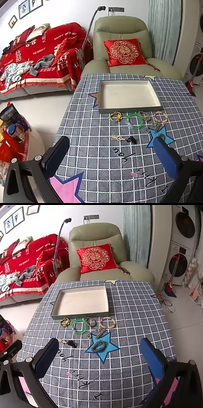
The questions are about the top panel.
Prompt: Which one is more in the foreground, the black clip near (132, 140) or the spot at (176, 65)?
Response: black clip near (132, 140)

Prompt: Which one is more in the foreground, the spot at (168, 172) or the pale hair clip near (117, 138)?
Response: spot at (168, 172)

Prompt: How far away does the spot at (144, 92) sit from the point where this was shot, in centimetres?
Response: 51.3

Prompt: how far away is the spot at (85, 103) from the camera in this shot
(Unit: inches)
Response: 19.7

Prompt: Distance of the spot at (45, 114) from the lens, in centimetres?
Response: 117.0

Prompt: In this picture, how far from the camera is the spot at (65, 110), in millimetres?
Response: 1199

